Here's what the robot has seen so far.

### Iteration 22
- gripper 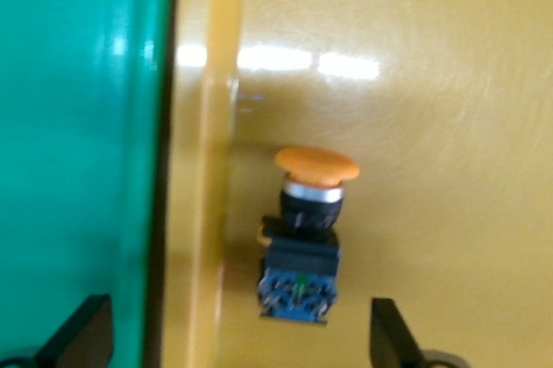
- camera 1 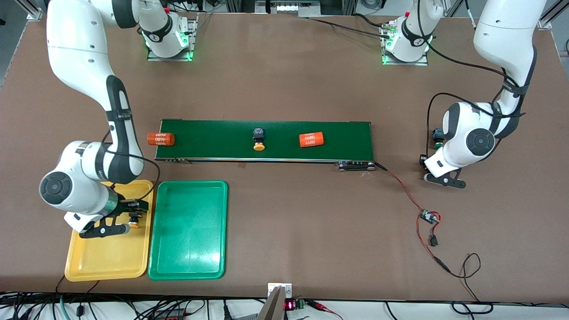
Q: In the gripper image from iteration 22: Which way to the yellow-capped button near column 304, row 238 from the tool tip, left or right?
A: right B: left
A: A: right

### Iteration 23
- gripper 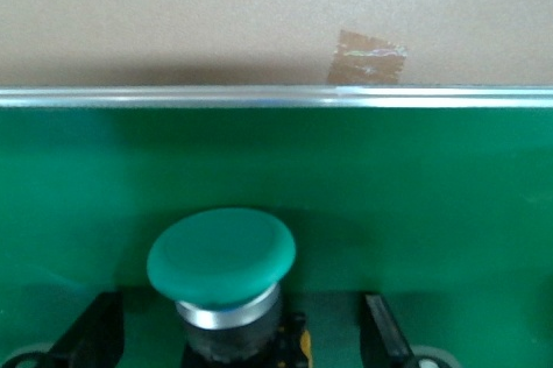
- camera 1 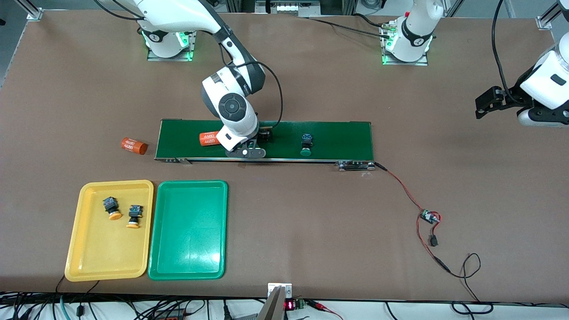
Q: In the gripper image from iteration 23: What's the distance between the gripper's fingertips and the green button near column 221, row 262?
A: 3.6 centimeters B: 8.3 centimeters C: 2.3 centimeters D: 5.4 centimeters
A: D: 5.4 centimeters
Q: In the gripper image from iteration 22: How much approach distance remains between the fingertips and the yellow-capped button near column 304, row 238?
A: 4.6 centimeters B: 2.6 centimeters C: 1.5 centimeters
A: A: 4.6 centimeters
